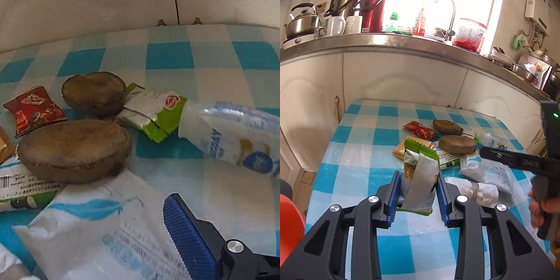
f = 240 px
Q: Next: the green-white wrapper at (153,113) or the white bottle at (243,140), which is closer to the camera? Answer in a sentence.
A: The white bottle is in front.
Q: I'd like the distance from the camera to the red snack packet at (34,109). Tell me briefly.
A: About 21.0 cm.
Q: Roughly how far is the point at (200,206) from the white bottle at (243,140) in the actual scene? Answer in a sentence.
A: It comes to 4.9 cm.
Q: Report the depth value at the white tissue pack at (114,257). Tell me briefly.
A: Looks like 12.2 cm.
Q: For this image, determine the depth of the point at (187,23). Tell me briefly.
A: About 31.4 cm from the camera.
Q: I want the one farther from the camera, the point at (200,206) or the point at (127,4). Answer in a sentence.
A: That would be the point at (127,4).
